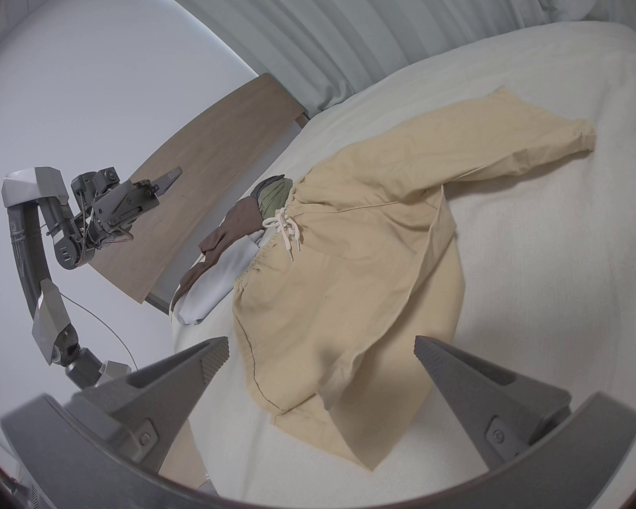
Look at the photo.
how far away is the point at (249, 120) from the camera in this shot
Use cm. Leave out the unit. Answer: 99.5
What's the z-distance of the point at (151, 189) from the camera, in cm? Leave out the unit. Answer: 26.0
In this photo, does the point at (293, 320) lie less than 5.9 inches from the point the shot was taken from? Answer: no
